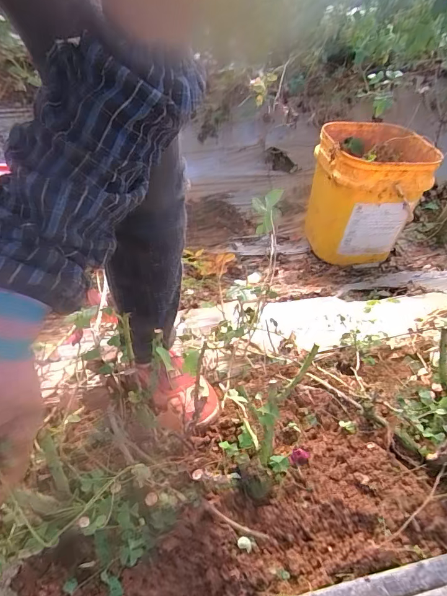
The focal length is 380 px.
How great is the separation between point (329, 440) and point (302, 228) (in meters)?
0.911

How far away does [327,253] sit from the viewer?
1.170 m

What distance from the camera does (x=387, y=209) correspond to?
1.016 metres

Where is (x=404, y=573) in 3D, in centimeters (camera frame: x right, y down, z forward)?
(17.2, 26.1, 36.8)

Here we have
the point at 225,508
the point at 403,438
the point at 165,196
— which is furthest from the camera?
the point at 403,438

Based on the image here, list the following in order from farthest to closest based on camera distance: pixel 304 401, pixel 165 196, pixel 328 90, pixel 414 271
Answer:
1. pixel 328 90
2. pixel 414 271
3. pixel 304 401
4. pixel 165 196

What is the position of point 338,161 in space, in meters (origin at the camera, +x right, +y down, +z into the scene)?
(0.294, -0.349, 0.982)

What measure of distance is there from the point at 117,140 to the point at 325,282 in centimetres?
91.2

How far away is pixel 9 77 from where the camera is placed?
48.12 inches

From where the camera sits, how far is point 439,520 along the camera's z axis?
0.414 m

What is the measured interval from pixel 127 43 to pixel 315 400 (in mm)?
468

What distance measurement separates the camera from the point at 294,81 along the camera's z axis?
1298 mm

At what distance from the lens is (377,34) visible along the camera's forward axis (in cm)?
115.0

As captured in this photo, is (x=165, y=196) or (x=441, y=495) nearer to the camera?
(x=165, y=196)

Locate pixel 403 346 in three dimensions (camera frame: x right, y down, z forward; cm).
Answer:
(31.0, 8.3, 66.5)

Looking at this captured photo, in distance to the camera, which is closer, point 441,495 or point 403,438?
point 441,495

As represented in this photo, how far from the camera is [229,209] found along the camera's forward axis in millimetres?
1336

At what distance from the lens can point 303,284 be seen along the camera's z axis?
110.0 centimetres

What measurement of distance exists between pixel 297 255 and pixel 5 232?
1.085 metres

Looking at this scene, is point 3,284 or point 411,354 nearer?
point 3,284

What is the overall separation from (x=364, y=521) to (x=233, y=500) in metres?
0.139

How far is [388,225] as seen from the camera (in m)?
1.075

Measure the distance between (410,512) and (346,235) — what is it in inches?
32.18
